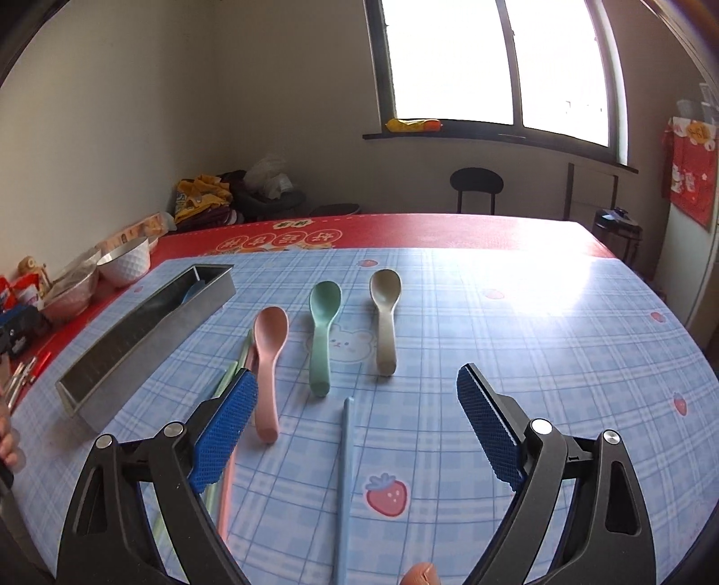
Prompt: how far between the green spoon at x=322, y=331 and the beige spoon at x=385, y=315
Use millimeters.
Response: About 60 mm

Prompt: What depth would a depth sensor at the camera report for the blue chopstick at x=344, y=477? Use millimeters.
Response: About 148 mm

Prompt: Tell me how far into the scene the green spoon at x=322, y=331 sits, measured from the camera. Use millimeters.
Response: About 248 mm

Prompt: Which is the more distant of the spot at x=264, y=346 and the spot at x=226, y=500?
Response: The spot at x=264, y=346

Prompt: Camera-wise, the spot at x=307, y=497 or the pink spoon at x=268, y=356, which is closer?
Response: The spot at x=307, y=497

